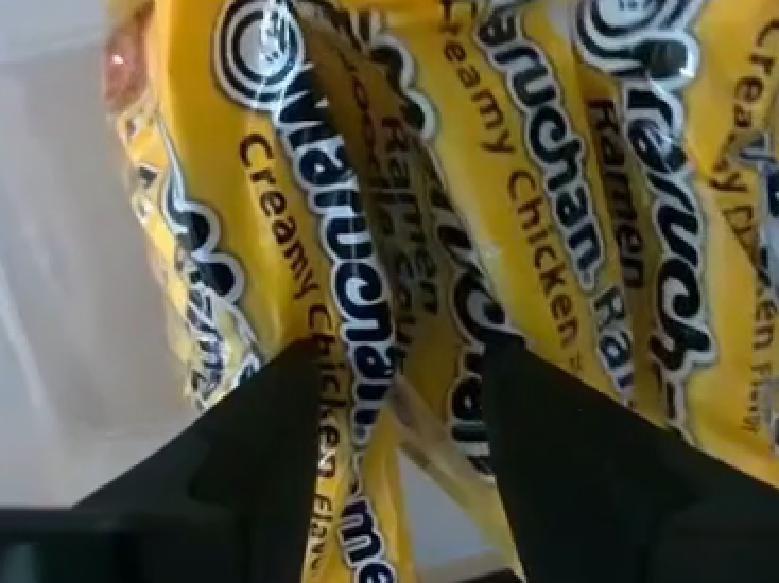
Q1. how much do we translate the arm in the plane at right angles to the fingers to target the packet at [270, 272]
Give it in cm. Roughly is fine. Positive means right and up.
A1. [-2, +2]

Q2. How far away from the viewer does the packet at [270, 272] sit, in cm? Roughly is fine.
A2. 10

